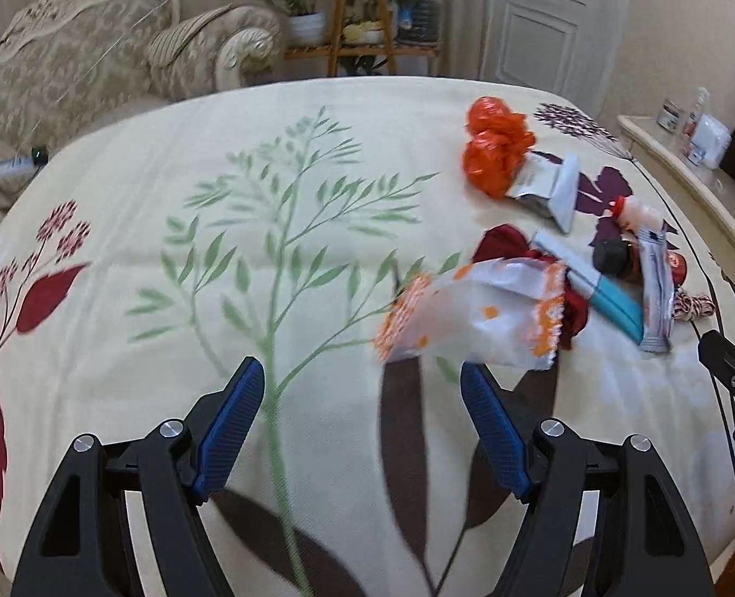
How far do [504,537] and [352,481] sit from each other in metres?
0.062

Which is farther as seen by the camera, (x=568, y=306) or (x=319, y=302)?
(x=319, y=302)

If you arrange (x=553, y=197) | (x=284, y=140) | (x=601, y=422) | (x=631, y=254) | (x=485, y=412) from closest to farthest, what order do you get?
(x=485, y=412) < (x=601, y=422) < (x=631, y=254) < (x=553, y=197) < (x=284, y=140)

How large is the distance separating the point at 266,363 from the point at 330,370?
0.090 ft

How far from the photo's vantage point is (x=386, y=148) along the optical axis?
0.230 meters

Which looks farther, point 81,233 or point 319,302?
point 81,233

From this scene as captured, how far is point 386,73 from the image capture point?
1.038 metres

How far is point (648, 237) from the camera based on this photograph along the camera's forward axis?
0.441 ft

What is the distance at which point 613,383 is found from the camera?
4.85 inches

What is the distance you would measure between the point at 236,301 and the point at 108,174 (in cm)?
24.2

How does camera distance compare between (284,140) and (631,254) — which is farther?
(284,140)

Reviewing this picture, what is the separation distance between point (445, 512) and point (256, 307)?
0.392 ft

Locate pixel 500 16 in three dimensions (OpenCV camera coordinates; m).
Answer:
(0.772, -1.591, 1.260)

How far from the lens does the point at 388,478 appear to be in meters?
0.108

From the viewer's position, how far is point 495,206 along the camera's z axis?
7.50 inches

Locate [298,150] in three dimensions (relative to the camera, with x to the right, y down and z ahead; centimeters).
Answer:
(-5.3, -11.2, 23.1)

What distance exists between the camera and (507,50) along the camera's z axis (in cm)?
138.4

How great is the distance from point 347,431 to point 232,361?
58 mm

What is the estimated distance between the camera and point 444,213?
18.6cm

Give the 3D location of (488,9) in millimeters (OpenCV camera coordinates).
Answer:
(725, -1670, 1286)

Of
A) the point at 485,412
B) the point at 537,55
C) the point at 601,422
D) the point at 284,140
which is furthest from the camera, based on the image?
the point at 537,55

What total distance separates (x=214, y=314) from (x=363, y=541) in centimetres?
11.8

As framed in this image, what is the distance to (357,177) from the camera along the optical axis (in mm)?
208
